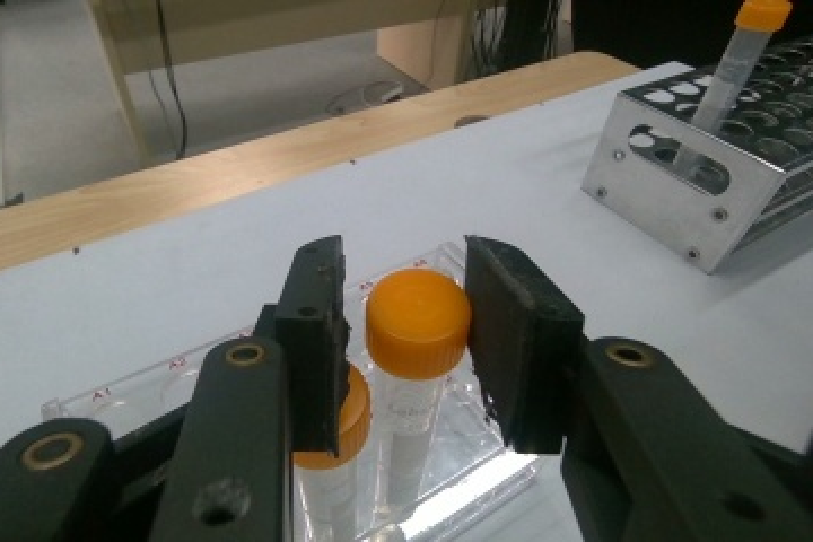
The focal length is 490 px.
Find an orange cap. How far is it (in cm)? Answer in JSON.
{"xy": [418, 308], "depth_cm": 10.0}
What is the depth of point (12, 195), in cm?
149.8
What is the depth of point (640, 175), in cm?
30.7
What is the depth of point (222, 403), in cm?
6.0
